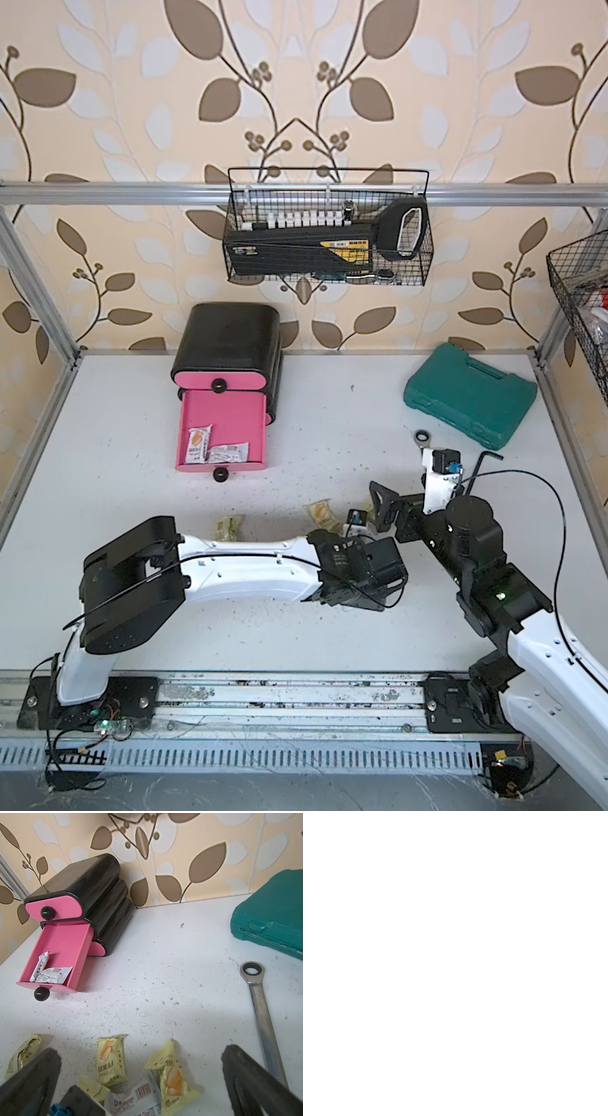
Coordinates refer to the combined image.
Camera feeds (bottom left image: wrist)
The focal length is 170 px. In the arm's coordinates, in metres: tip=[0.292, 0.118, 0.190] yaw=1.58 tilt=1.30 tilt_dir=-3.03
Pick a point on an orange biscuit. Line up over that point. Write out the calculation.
Orange biscuit: at (111, 1062)
Where the gripper would land: (183, 1113)
Gap right in the image ≈ -0.097 m
Gap up in the image ≈ 0.058 m
Image right, in the arm's axes = (cos(yaw), sin(yaw)) = (cos(1.58), sin(1.58)) = (-0.009, 1.000)
Image up, in the arm's axes = (-sin(yaw), cos(yaw)) = (-1.000, -0.009)
Move = gap right × image right + gap up × image up = -0.097 × (-0.009, 1.000) + 0.058 × (-1.000, -0.009) = (-0.057, -0.098) m
New position = tip + move = (0.292, 0.118) + (-0.057, -0.098) = (0.235, 0.020) m
Distance to move = √((-0.057)² + (-0.098)²) = 0.113 m
Lined up already (within 0.02 m)? 0.113 ≥ 0.02, so no
